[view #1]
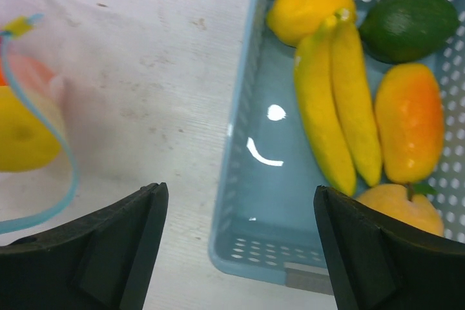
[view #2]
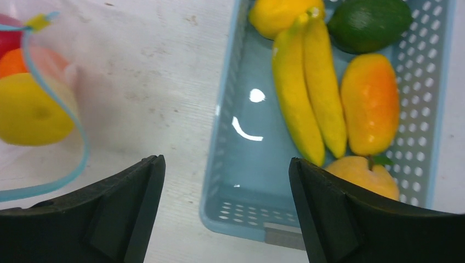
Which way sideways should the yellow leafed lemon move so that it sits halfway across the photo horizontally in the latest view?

right

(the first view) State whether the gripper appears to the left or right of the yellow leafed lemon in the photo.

right

